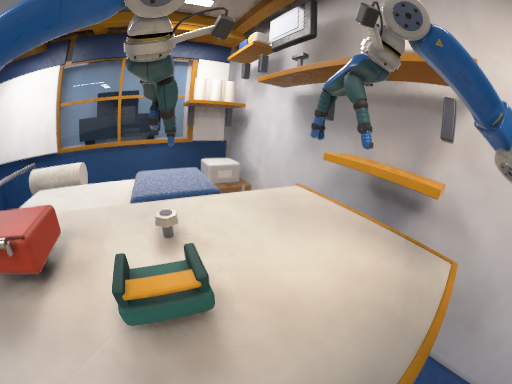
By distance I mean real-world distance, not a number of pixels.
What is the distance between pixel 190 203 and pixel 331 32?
5.088 feet

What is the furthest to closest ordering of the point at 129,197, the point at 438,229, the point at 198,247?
the point at 129,197 → the point at 438,229 → the point at 198,247

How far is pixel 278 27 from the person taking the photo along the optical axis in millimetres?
1175

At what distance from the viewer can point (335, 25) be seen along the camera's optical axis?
100.7cm

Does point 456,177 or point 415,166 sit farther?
point 415,166

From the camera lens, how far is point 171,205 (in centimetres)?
52.9

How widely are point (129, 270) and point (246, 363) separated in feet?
0.597

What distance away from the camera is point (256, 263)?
33.6 centimetres

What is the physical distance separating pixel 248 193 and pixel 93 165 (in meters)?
2.346

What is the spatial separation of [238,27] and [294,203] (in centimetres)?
221.5

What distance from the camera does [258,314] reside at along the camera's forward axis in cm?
23.0

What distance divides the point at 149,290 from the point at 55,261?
0.290 m

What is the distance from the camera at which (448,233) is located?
63.2 cm

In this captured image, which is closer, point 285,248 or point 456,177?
point 285,248

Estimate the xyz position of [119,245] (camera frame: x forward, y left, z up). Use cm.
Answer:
(32.1, 27.9, -10.9)

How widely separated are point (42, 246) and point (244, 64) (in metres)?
2.146

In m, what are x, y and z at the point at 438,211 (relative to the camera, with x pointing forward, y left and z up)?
(0.688, -0.936, -0.100)

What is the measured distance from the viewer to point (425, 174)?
744 mm

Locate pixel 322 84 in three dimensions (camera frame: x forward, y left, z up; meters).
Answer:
(1.265, -0.503, 0.813)

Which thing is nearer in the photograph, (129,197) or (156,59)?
(156,59)

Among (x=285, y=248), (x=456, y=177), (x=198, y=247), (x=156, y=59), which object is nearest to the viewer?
(x=156, y=59)

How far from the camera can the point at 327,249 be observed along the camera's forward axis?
0.389 metres

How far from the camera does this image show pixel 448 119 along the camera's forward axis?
0.450 meters
